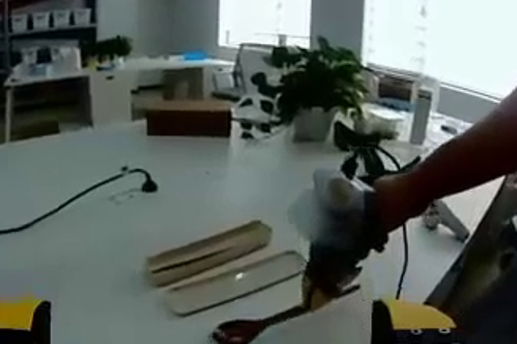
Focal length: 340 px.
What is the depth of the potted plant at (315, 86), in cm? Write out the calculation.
Real size ≈ 29.6 cm
Edge pixels: (283, 45), (335, 111)
Apparent size = √((335 - 283)² + (111 - 45)²) = 84 px
Distance from the camera = focal length × real size / apparent size = 340 × 29.6 / 84 = 119.8 cm
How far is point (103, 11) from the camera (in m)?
5.38
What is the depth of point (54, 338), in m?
0.35
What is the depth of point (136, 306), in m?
0.43
